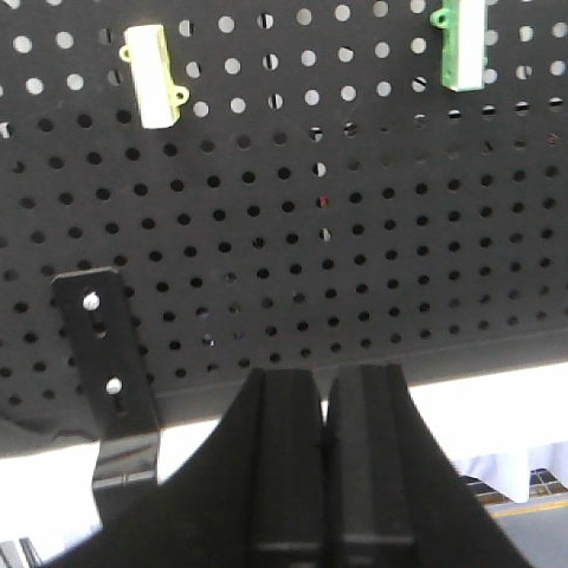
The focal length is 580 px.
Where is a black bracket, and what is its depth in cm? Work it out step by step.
Location: (111, 356)
Endpoints: (88, 398), (148, 386)
Size in pixels = sqrt((148 - 88)^2 + (398 - 386)^2) = 61 px
Real size: about 2.8 cm
Distance = focal length * real size / size in pixels = 580 * 2.8 / 61 = 26.6 cm
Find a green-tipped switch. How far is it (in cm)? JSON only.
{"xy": [464, 44], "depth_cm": 24.1}
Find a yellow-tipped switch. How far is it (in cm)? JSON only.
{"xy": [154, 77], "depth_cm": 22.9}
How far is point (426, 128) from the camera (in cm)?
27.2
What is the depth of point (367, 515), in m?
0.07
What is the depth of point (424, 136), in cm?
27.3
